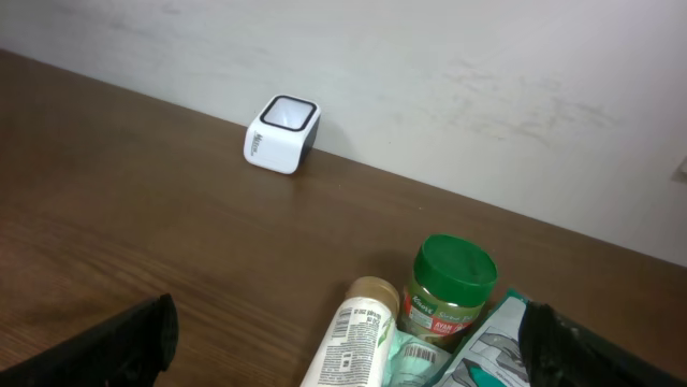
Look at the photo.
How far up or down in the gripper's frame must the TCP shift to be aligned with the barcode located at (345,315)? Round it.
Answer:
down by 0.13 m
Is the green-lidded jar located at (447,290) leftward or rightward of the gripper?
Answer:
right
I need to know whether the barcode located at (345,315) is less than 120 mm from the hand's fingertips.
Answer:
no
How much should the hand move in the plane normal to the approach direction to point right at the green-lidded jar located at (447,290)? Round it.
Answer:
right by 0.08 m; down by 0.11 m
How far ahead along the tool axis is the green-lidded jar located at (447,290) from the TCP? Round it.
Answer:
0.14 m
